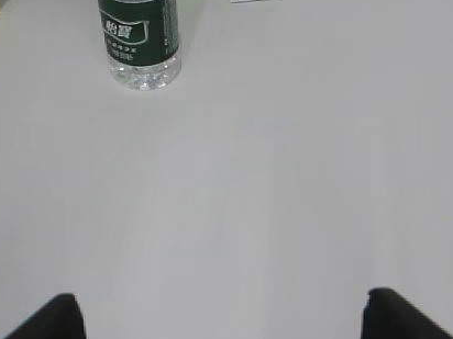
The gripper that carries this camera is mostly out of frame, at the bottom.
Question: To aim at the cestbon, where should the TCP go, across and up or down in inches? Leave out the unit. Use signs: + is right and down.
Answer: [-2, -1]

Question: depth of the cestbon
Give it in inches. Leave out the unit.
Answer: 15

